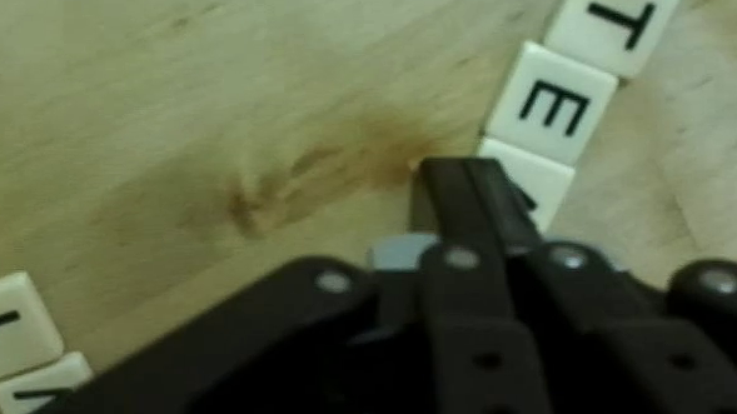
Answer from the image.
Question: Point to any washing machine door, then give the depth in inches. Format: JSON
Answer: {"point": null, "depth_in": null}

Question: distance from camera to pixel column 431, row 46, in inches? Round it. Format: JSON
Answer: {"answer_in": 6}

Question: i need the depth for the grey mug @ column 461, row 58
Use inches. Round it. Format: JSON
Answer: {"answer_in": null}

